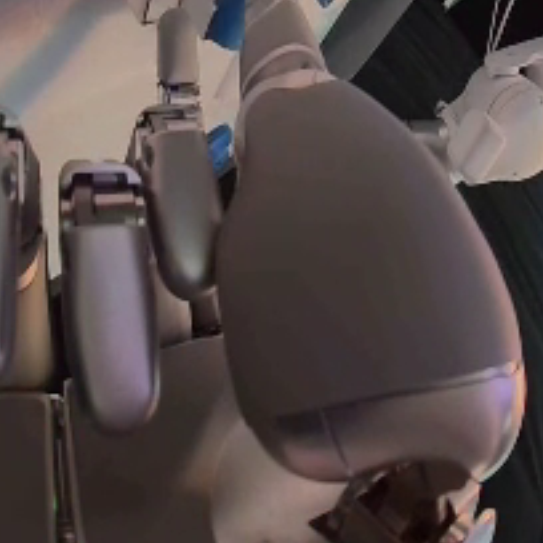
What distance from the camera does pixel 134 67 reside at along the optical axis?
157 millimetres

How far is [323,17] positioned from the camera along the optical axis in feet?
0.941

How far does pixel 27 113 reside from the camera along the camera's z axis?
0.408 feet

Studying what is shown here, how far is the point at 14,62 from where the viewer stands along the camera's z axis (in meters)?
0.098

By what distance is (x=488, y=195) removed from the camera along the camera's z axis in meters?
1.616

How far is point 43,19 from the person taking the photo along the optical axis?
9.4 centimetres

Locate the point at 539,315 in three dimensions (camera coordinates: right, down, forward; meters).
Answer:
(1.408, 0.289, 1.669)

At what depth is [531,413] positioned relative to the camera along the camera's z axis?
56.90 inches

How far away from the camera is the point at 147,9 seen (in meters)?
0.114

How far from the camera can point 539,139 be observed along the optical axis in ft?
0.958

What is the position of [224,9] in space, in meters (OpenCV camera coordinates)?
(-0.020, -0.089, 0.133)
